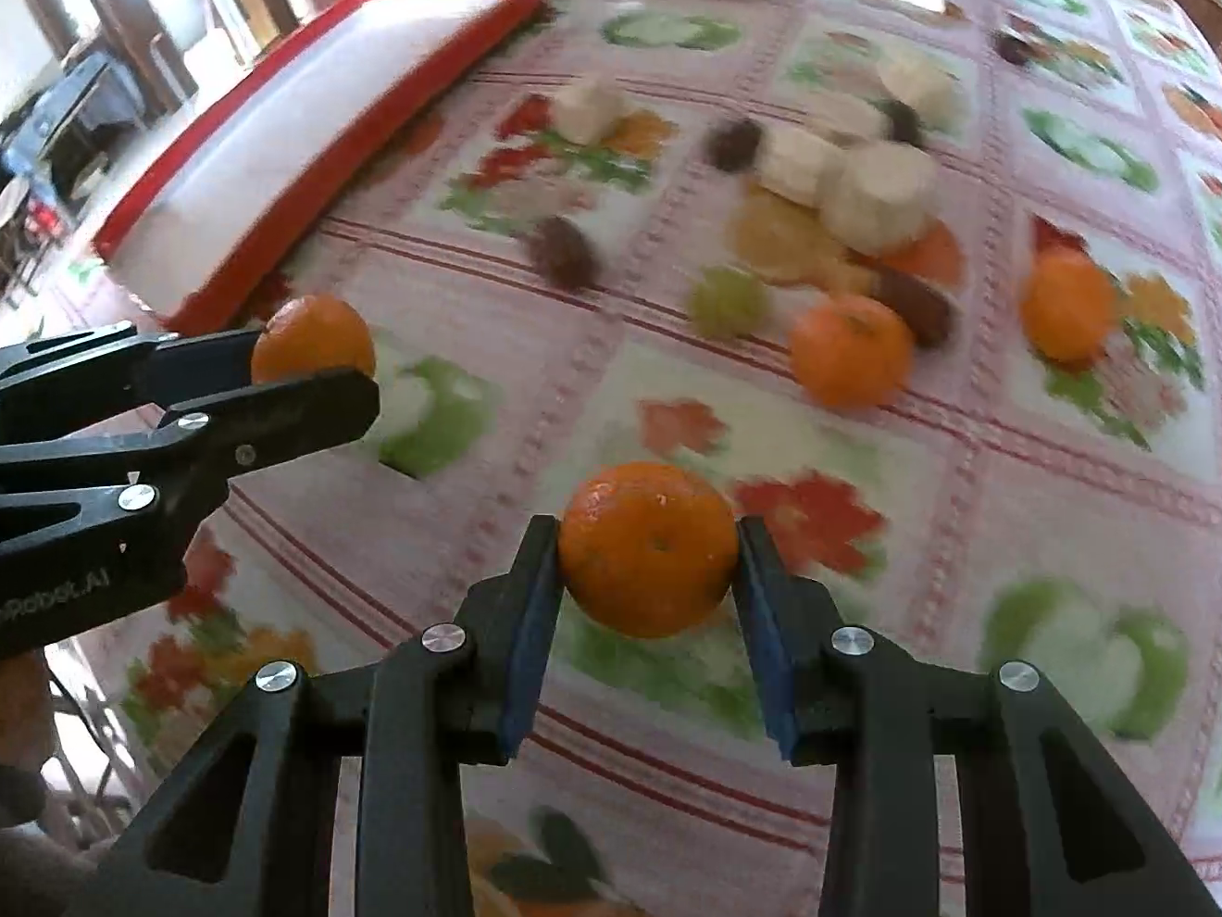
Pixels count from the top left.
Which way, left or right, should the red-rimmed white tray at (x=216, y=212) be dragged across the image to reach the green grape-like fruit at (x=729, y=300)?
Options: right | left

right

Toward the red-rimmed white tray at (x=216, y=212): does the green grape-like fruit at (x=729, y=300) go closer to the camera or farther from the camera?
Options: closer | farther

farther

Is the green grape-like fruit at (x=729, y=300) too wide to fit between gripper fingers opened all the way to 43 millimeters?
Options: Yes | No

No

